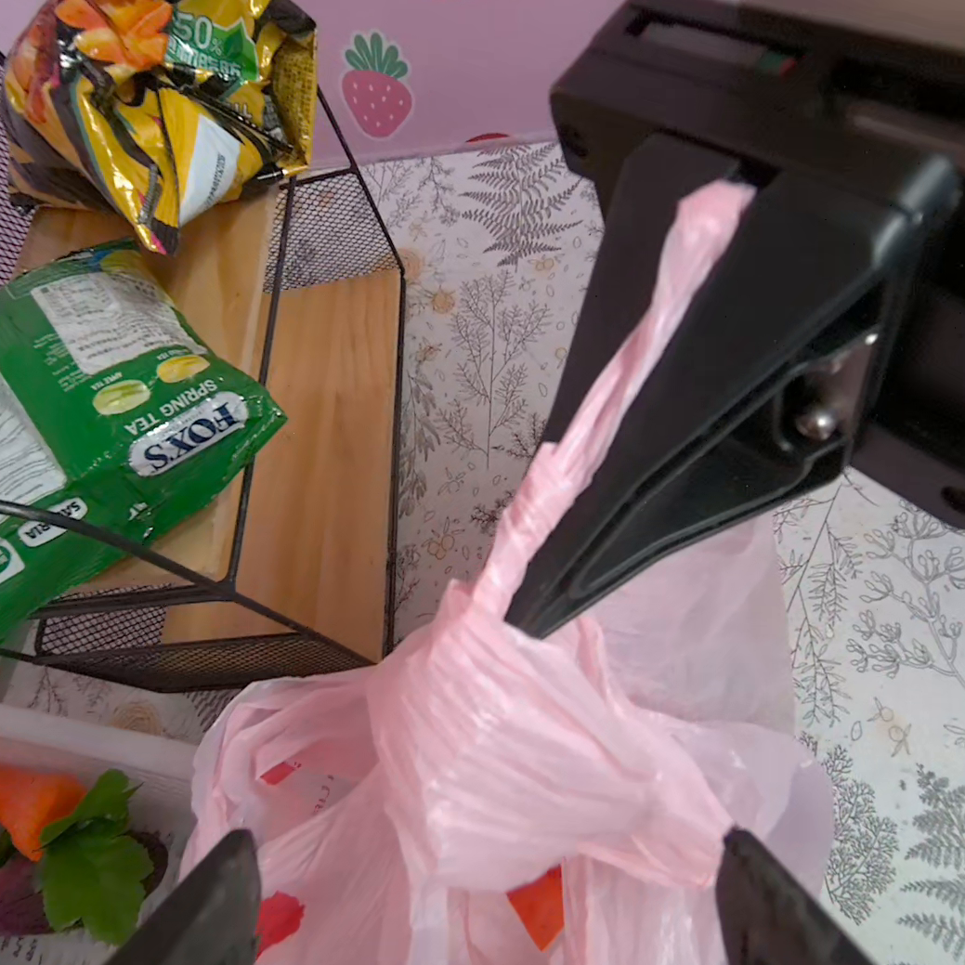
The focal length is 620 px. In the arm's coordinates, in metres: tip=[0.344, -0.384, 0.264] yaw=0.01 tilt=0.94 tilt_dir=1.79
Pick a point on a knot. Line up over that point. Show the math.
Knot: at (495, 692)
Going straight down, the gripper lands at: (484, 865)
Gap right in the image ≈ 0.005 m
Gap up in the image ≈ 0.021 m
Image right, in the arm's axes = (cos(yaw), sin(yaw)) = (cos(0.01), sin(0.01)) = (1.000, 0.010)
Image up, in the arm's axes = (-sin(yaw), cos(yaw)) = (-0.010, 1.000)
Move = gap right × image right + gap up × image up = 0.005 × (1.000, 0.010) + 0.021 × (-0.010, 1.000) = (0.005, 0.021) m
Goal = tip + move = (0.344, -0.384) + (0.005, 0.021) = (0.349, -0.363) m
Length of the move = √(0.005² + 0.021²) = 0.022 m
Lined up already (within 0.02 m)? 0.022 ≥ 0.02, so no
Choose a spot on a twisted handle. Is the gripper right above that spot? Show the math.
Twisted handle: at (630, 355)
Going straight down, the gripper lands at: (484, 865)
Gap right in the image ≈ 0.030 m
Gap up in the image ≈ 0.067 m
Image right, in the arm's axes = (cos(yaw), sin(yaw)) = (cos(0.01), sin(0.01)) = (1.000, 0.010)
Image up, in the arm's axes = (-sin(yaw), cos(yaw)) = (-0.010, 1.000)
Move = gap right × image right + gap up × image up = 0.030 × (1.000, 0.010) + 0.067 × (-0.010, 1.000) = (0.029, 0.067) m
Goal = tip + move = (0.344, -0.384) + (0.029, 0.067) = (0.373, -0.317) m
Length of the move = √(0.029² + 0.067²) = 0.073 m
Lined up (within 0.02 m)? 0.073 ≥ 0.02, so no
